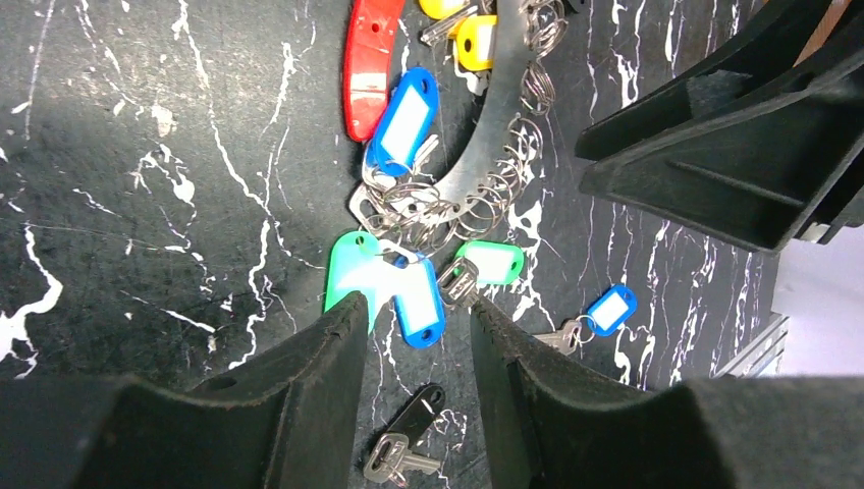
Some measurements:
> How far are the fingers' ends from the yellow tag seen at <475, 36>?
4.7 in
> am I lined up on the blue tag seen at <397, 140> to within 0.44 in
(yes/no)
no
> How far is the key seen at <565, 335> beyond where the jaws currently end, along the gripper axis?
2.3 in
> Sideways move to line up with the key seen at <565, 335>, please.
3.8 in to the right
